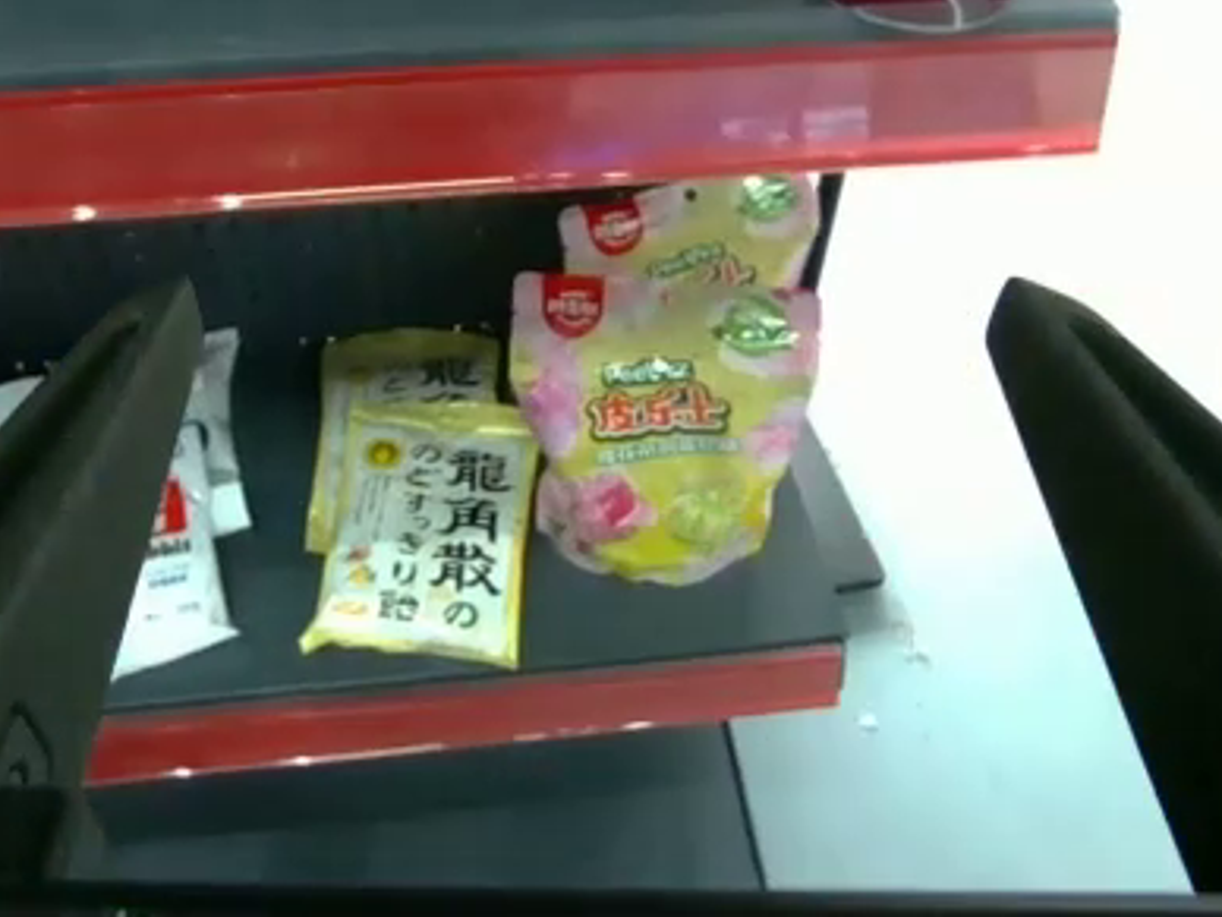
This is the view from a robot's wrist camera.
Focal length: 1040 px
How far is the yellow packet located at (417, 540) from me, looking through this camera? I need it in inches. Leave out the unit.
26.8

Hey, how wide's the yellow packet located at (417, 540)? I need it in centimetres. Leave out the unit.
12.5

